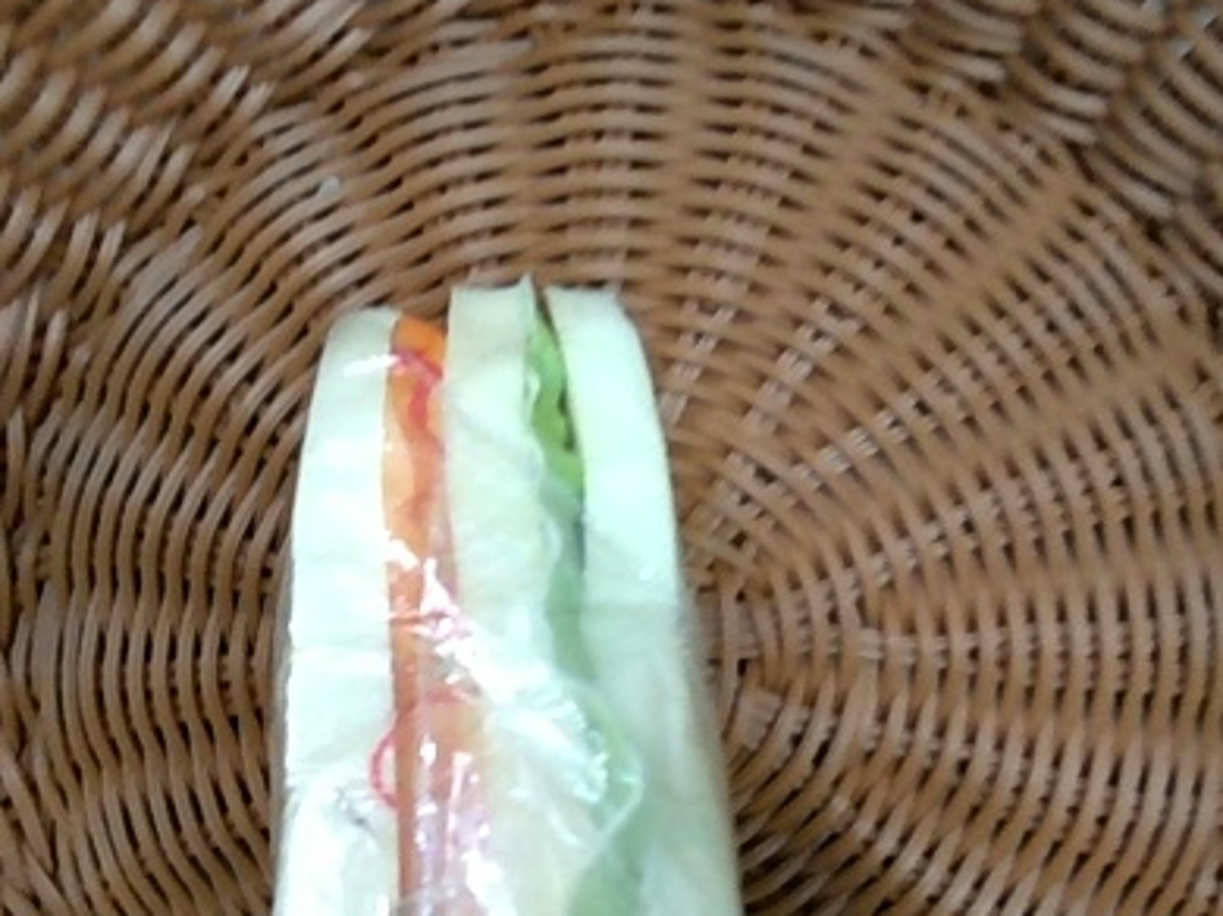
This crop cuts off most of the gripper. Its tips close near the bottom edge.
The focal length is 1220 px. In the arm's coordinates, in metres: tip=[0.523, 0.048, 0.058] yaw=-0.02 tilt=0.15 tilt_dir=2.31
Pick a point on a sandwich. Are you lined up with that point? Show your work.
Sandwich: pixel (506, 851)
Going straight down, the gripper lands at: (471, 912)
Gap right in the image ≈ 0.011 m
Gap up in the image ≈ 0.020 m
Image right, in the arm's axes = (cos(yaw), sin(yaw)) = (cos(-0.02), sin(-0.02)) = (1.000, -0.020)
Image up, in the arm's axes = (-sin(yaw), cos(yaw)) = (0.020, 1.000)
Move = gap right × image right + gap up × image up = 0.011 × (1.000, -0.020) + 0.020 × (0.020, 1.000) = (0.011, 0.020) m
Target = tip + move = (0.523, 0.048) + (0.011, 0.020) = (0.534, 0.068) m
Length of the move = √(0.011² + 0.020²) = 0.023 m
Lined up (within 0.02 m)? 0.023 ≥ 0.02, so no
